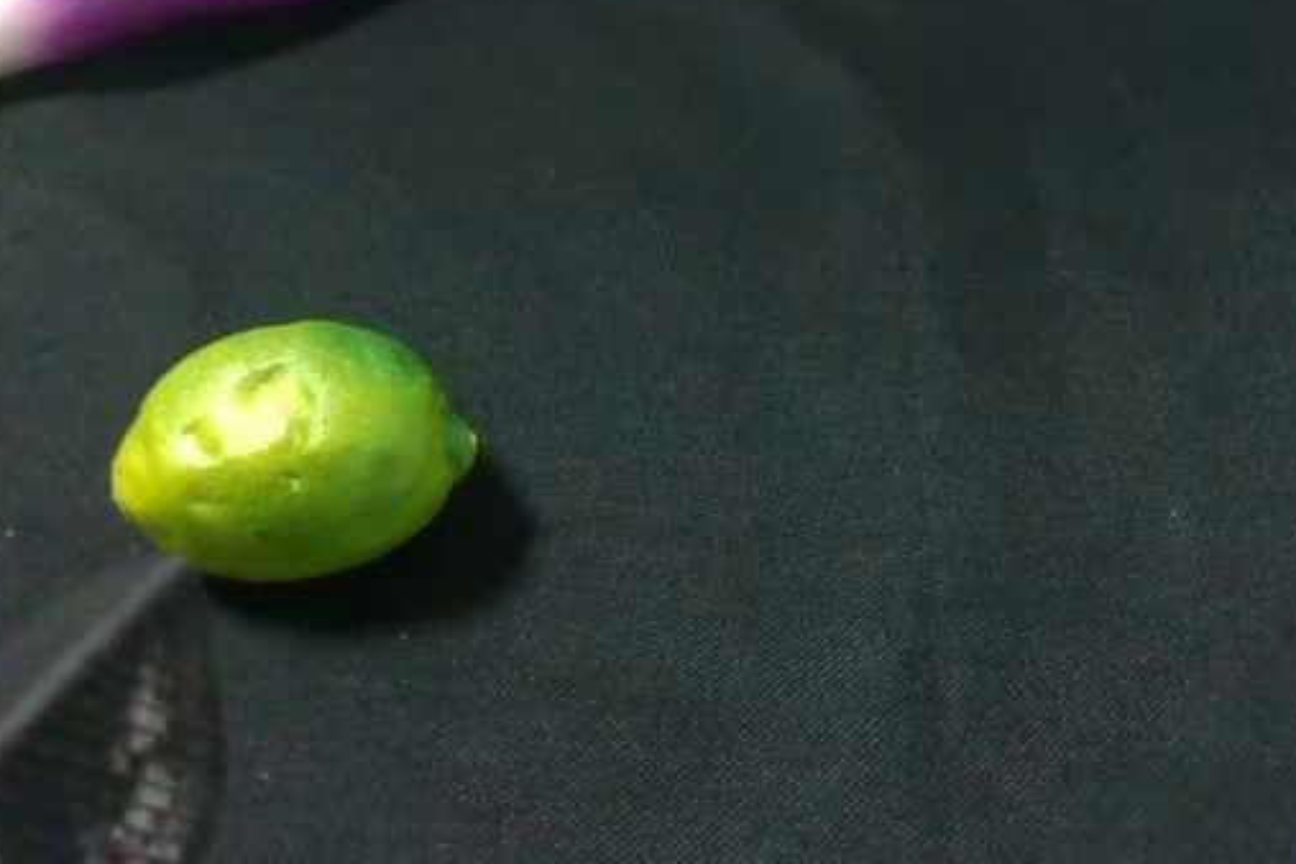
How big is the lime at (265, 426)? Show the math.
True span ≈ 6.8 cm
Opposite edges: (209, 343), (360, 565)
Span in pixels = sqrt((360 - 209)^2 + (565 - 343)^2) = 268 px
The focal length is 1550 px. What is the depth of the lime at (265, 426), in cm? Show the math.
Distance = focal length * true span / span in pixels = 1550 * 6.8 / 268 = 39.3 cm
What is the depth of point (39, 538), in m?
0.414
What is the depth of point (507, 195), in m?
0.520
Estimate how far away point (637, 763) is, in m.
0.390
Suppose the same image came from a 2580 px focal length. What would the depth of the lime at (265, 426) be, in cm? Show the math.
Distance = focal length * true span / span in pixels = 2580 * 6.8 / 268 = 65.5 cm
